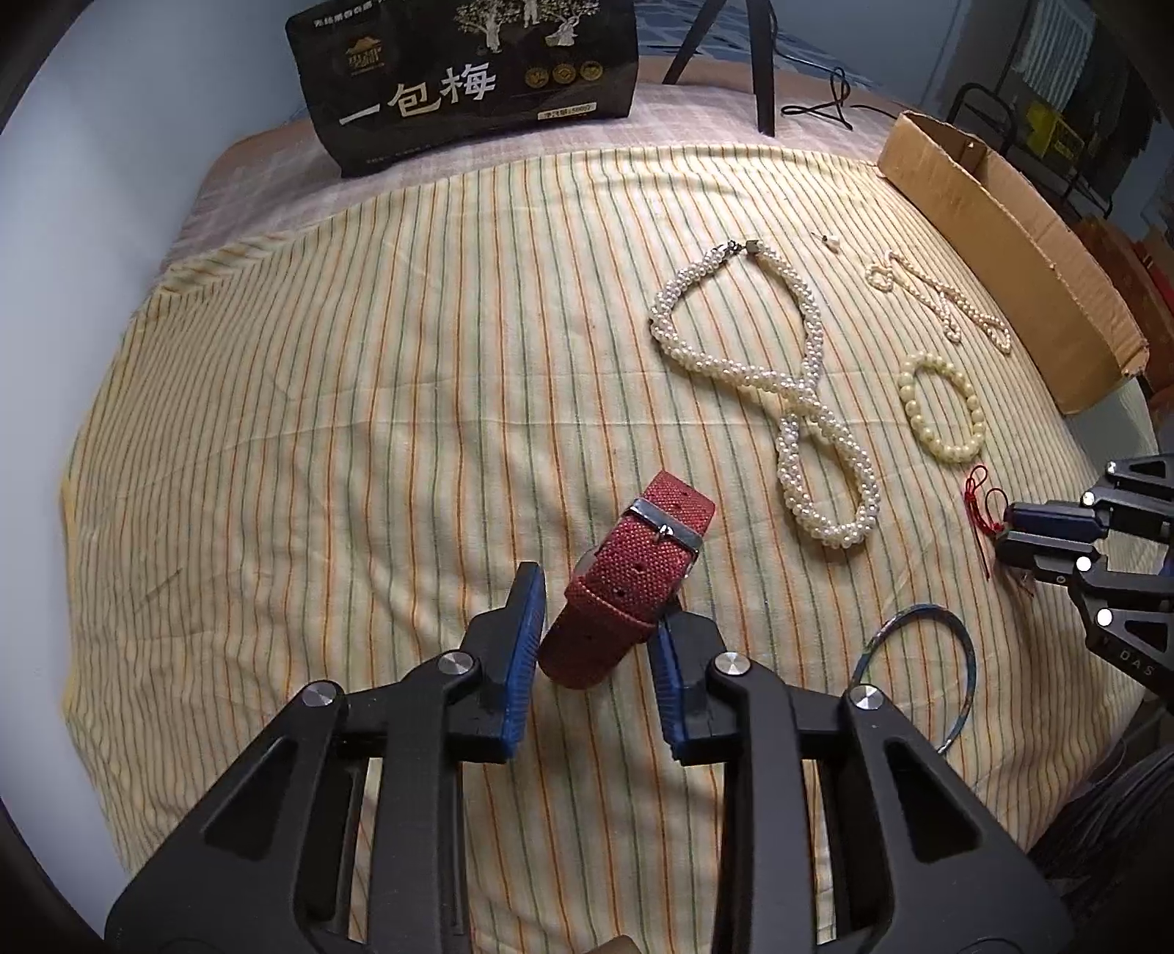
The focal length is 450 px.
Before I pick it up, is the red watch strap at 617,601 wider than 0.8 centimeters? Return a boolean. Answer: true
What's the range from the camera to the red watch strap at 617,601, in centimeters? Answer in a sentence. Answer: In this image, the depth of the red watch strap at 617,601 is roughly 9.4 centimeters.
